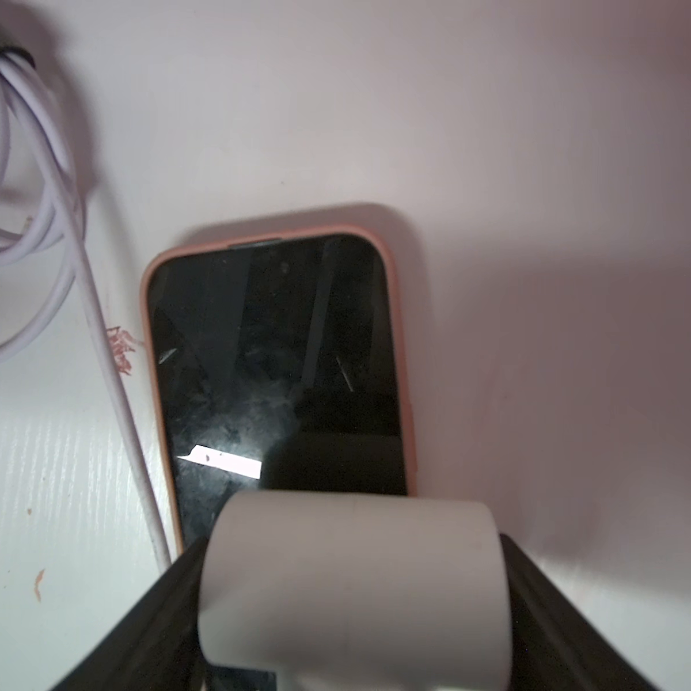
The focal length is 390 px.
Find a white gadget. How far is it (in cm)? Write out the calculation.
Position in the image: (355, 573)
Opposite edges: (200, 590), (508, 590)
Apparent span = 508 - 200 = 308 px
Actual span ~ 5.9 cm
Distance from the camera = focal length * actual span / apparent span = 390 * 5.9 / 308 = 7.5 cm
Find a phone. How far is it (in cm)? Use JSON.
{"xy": [278, 359], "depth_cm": 11.1}
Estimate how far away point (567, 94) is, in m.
0.101
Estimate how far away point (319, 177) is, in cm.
11.2
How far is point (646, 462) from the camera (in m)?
0.107
